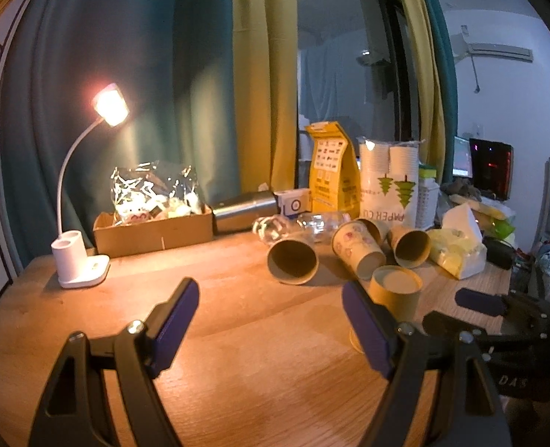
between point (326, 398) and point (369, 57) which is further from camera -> Point (369, 57).
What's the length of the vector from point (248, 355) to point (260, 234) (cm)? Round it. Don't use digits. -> Twenty-seven centimetres.
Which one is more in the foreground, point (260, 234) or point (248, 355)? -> Point (248, 355).
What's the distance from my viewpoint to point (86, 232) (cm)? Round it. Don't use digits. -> Forty centimetres.
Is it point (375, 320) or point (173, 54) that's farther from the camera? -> Point (173, 54).
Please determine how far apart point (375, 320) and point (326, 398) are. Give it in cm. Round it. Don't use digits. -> Thirteen centimetres.
